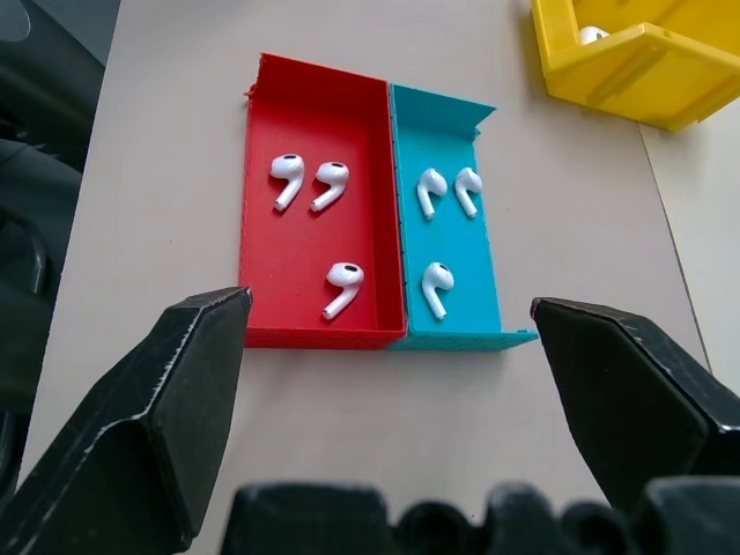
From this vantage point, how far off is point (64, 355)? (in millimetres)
about 185 millimetres

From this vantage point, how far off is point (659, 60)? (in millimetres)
about 308 millimetres

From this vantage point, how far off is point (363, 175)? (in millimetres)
about 259 millimetres

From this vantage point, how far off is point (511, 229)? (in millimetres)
about 284 millimetres

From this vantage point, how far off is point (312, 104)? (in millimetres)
about 259 millimetres

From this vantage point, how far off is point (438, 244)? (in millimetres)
about 259 millimetres

